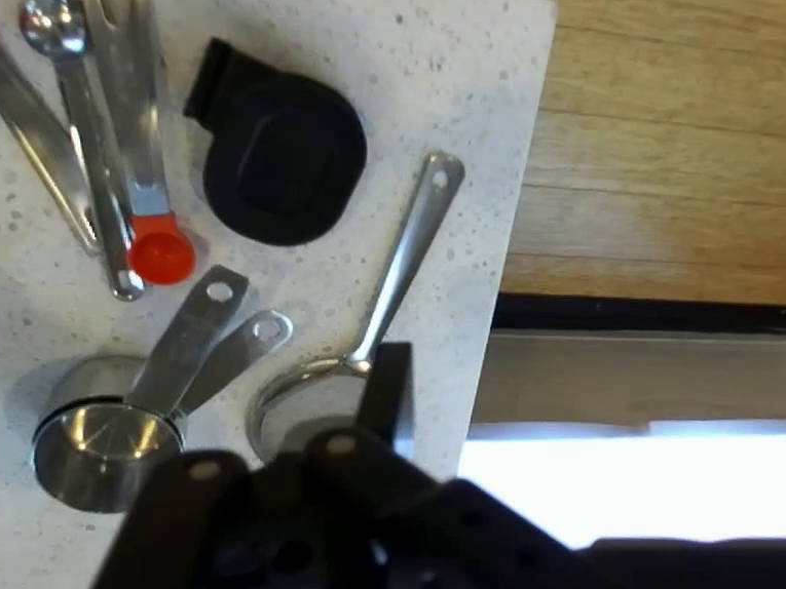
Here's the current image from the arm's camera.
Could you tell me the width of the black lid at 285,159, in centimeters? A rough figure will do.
6 centimeters

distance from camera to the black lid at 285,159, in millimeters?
273 millimeters

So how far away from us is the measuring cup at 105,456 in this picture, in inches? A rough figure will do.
12 inches

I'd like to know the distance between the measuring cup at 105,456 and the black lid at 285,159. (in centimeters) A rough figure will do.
14 centimeters

